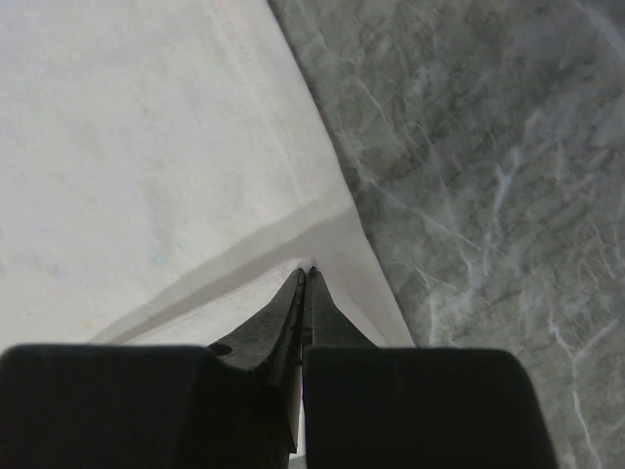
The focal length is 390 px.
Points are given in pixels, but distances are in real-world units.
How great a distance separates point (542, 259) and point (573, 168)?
4.1 cm

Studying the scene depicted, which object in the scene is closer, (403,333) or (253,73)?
(253,73)

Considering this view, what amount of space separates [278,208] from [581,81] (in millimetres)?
125

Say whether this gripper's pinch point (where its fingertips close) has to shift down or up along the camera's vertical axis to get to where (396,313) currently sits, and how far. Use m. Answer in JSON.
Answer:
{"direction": "down", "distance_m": 0.021}

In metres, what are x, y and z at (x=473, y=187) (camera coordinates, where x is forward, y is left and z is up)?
(0.155, -0.062, 0.018)

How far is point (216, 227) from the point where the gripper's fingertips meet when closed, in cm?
5.6

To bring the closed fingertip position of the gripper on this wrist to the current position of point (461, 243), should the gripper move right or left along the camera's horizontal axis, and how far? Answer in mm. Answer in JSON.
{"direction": "right", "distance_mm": 67}

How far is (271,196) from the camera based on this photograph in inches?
6.66

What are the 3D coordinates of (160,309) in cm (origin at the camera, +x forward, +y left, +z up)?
(19.9, 8.3, -4.0)

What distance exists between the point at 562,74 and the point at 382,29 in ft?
0.215

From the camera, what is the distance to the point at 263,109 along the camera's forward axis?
0.153 metres

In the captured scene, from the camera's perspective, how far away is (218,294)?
19.3 cm

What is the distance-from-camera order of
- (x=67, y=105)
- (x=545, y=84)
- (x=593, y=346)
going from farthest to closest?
(x=593, y=346)
(x=67, y=105)
(x=545, y=84)

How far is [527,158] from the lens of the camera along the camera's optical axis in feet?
0.486

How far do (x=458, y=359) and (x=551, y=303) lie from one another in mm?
171

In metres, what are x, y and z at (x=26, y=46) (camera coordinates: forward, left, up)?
(0.151, 0.117, 0.074)

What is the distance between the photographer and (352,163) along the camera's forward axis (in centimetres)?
15.7

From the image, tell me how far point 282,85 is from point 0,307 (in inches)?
7.77

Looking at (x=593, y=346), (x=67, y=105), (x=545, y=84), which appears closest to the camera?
(x=545, y=84)

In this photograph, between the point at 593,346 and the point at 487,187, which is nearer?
the point at 487,187

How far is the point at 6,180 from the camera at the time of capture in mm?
180

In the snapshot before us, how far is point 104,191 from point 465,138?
0.525 feet

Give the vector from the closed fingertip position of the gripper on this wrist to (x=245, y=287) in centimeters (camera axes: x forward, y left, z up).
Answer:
(4.1, 3.2, -0.9)

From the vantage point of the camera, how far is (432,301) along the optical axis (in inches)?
7.15

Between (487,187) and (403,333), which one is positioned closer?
(487,187)

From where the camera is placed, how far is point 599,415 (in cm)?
20.1

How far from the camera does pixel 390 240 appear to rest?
0.170 metres
